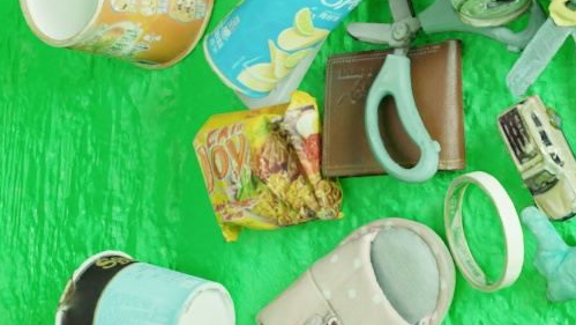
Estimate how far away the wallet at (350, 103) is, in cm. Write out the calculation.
Edges: (321, 109), (464, 109)
Actual size ≈ 11.1 cm
Size in the image = 464 - 321 = 143 px
Focal length ≈ 1060 px
Distance = focal length · actual size / size in the image = 1060 · 11.1 / 143 = 82.3 cm
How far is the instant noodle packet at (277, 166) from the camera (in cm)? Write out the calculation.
Edges: (250, 109), (284, 227)
Actual size ≈ 10.1 cm
Size in the image = √((284 - 250)² + (227 - 109)²) = 123 px
Distance = focal length · actual size / size in the image = 1060 · 10.1 / 123 = 87.0 cm
